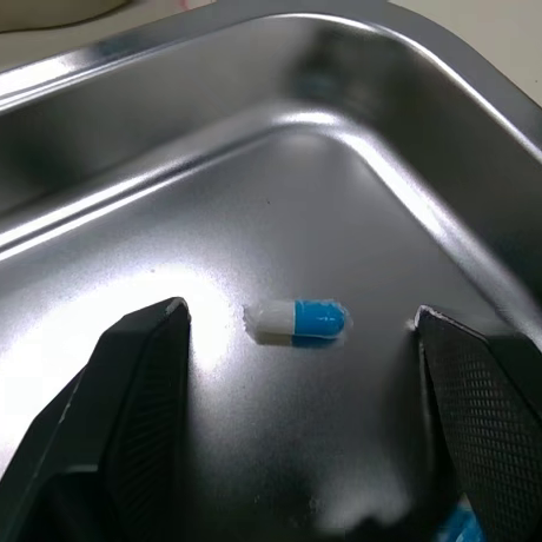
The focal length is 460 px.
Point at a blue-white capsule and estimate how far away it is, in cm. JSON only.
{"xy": [304, 318], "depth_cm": 10.1}
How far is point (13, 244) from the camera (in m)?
0.110
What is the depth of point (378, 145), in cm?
12.6
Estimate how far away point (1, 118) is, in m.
0.098
